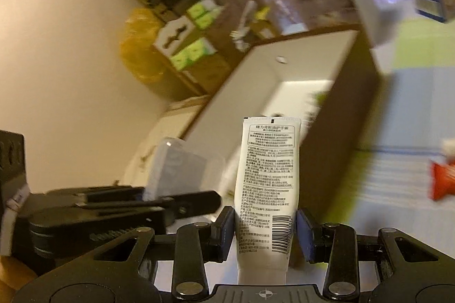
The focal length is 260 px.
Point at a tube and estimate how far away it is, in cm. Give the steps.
Location: (266, 187)
Endpoints: (235, 200), (297, 201)
Size in pixels = √((297 - 235)² + (201 - 200)²) = 62 px
Real size ≈ 3.5 cm
Depth = focal length · real size / size in pixels = 260 · 3.5 / 62 = 14.7 cm
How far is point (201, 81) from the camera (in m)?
1.337
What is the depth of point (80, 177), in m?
1.340
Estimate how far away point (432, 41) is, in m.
0.382
